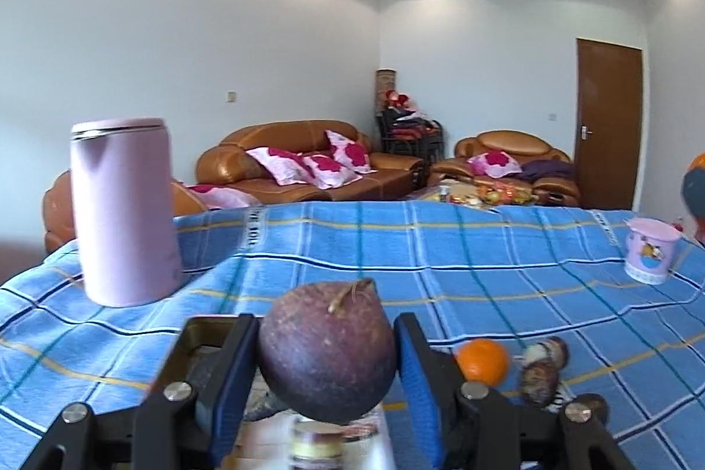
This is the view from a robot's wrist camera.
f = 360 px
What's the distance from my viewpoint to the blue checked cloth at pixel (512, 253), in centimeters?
48.4 cm from the camera.
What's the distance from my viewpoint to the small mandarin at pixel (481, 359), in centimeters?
25.0 cm from the camera.
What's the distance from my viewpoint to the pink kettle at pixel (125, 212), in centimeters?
34.9 cm from the camera.
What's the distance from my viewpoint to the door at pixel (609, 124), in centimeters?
306.1 cm from the camera.
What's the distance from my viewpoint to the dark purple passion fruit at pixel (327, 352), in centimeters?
9.3 cm from the camera.
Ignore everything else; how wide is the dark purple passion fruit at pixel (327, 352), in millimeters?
Somewhere near 41 mm.
